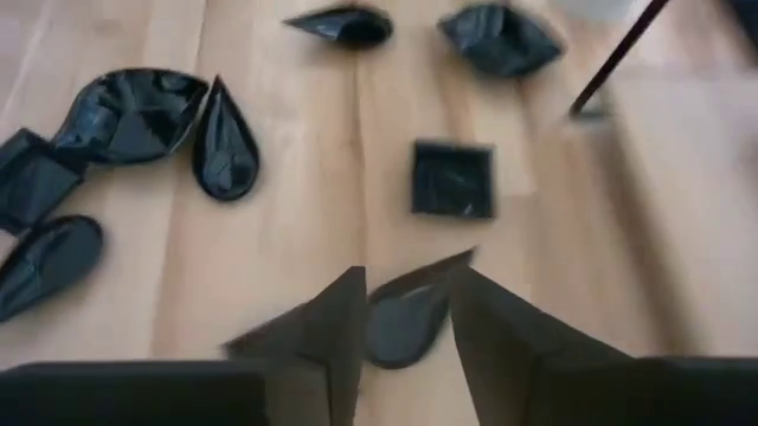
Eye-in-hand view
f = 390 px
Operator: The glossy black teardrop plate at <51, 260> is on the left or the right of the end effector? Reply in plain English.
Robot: Left, that's it.
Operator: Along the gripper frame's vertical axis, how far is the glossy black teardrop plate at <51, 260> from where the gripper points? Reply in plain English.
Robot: Move 5.5 centimetres down.
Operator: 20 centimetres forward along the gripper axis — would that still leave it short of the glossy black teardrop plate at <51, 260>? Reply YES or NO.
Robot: NO
